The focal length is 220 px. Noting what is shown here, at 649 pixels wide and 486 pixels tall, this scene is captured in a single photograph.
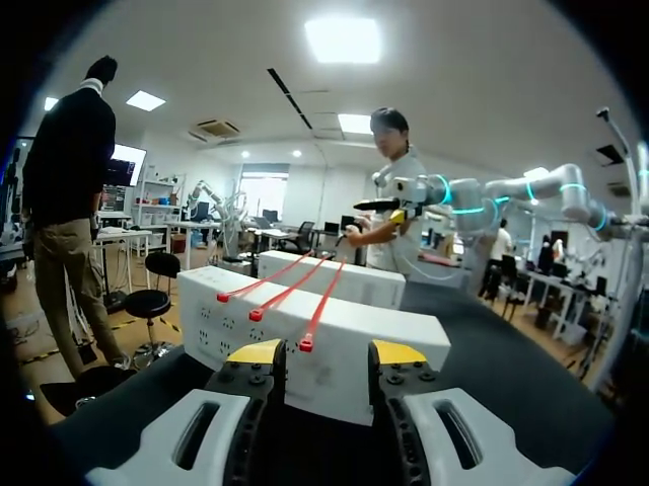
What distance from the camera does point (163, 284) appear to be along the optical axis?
6.946ft

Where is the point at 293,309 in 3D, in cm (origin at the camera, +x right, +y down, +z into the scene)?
(-3.0, 5.0, 17.4)

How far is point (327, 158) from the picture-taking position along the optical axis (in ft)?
15.308

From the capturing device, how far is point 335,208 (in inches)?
206.77

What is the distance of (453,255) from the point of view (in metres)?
4.132

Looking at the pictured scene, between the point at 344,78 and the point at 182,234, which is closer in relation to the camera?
the point at 344,78

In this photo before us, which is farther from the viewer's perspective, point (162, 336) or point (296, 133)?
point (296, 133)

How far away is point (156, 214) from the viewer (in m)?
3.266

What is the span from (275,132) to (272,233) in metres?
2.375

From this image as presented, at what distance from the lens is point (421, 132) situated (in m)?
2.804

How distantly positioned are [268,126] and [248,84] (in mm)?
1369

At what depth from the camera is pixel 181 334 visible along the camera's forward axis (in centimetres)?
128.4

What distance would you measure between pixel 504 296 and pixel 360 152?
4.146 m

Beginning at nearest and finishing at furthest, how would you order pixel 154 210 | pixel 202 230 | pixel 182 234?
1. pixel 154 210
2. pixel 182 234
3. pixel 202 230

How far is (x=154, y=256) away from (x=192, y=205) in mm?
1732

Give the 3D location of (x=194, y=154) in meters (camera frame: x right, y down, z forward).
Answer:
(-3.261, -2.319, 4.054)

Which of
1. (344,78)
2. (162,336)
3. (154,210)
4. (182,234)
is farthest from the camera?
(182,234)

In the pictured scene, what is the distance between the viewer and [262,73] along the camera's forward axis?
5.759 ft

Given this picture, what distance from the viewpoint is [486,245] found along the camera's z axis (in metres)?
2.080

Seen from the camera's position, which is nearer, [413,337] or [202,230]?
[413,337]

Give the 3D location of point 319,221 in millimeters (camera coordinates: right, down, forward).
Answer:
(-237, -726, 5332)

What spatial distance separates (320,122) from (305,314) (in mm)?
3623

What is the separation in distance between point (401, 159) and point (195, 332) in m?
1.131
